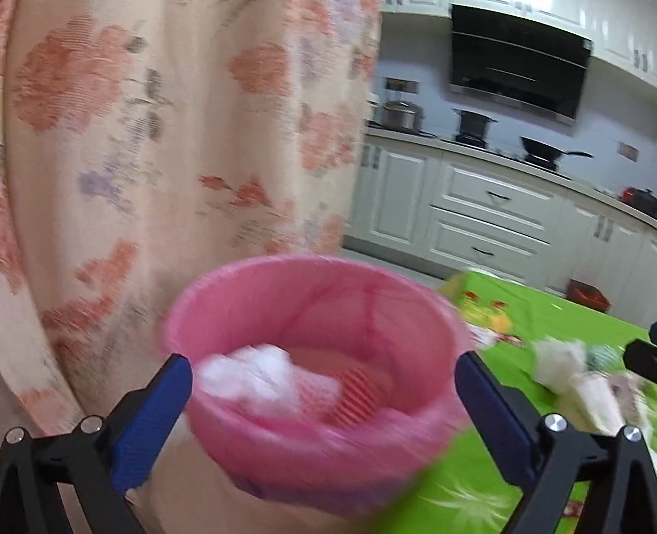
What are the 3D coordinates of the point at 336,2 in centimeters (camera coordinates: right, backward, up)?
(1.5, -41.0, 44.9)

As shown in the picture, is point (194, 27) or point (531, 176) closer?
point (194, 27)

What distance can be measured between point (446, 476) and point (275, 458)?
14.8 centimetres

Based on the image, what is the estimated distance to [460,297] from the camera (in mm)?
463

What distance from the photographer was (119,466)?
0.055 metres

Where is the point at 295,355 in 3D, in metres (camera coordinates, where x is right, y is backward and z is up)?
(-0.040, -0.375, -0.106)

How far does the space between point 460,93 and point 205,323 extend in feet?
7.369

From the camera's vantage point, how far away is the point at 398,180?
1.763 meters

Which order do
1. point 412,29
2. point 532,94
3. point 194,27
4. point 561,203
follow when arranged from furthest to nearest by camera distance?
point 412,29
point 532,94
point 561,203
point 194,27

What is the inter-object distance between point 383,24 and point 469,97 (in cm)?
80.4

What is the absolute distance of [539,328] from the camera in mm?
394

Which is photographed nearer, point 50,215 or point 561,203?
point 50,215

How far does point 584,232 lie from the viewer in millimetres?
1324

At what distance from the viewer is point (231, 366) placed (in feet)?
0.676

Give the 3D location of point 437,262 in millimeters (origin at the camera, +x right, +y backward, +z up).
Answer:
(640, -1818, 29)

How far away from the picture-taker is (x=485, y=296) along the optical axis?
46.7 cm

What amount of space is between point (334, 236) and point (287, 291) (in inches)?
13.61

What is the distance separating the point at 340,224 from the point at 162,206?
43.8 centimetres

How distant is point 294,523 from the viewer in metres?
0.208

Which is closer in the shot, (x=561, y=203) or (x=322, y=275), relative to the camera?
(x=322, y=275)

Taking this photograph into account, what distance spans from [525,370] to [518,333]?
0.078 meters

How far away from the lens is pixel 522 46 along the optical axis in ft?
4.299

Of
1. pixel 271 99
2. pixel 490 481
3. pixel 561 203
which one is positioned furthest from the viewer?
pixel 561 203
